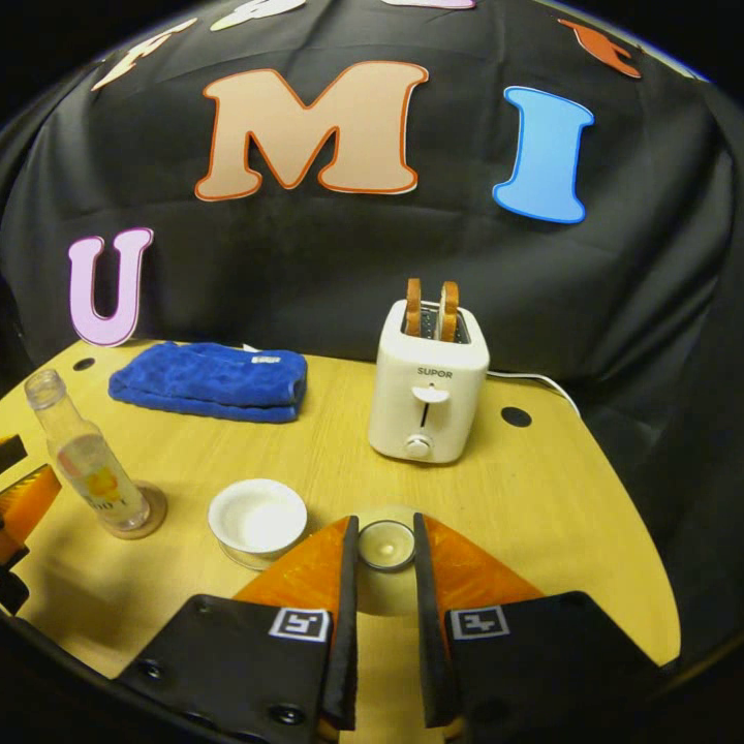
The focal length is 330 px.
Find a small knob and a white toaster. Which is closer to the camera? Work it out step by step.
Small knob: pixel (415, 445), depth: about 37.6 cm
White toaster: pixel (430, 370), depth: about 33.7 cm
Comparison: 33.7 < 37.6
Closer to the camera: white toaster
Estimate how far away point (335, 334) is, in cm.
60.8
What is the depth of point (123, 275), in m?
0.492
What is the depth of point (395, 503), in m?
0.351
